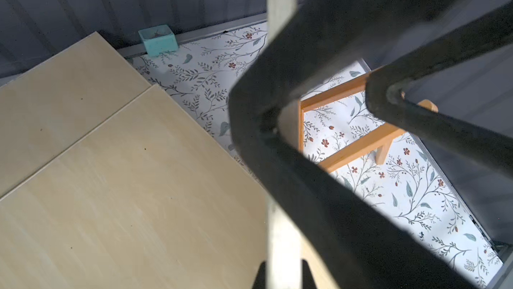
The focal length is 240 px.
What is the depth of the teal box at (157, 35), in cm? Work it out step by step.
Actual size ≈ 5.3 cm
Opposite edges: (154, 26), (162, 52)
Size in pixels = sqrt((162 - 154)^2 + (52 - 26)^2) = 27 px
Distance = focal length * actual size / size in pixels = 240 * 5.3 / 27 = 47.1 cm
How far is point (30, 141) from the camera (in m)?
0.345
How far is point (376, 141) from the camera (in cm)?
31.3
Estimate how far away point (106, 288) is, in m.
0.302
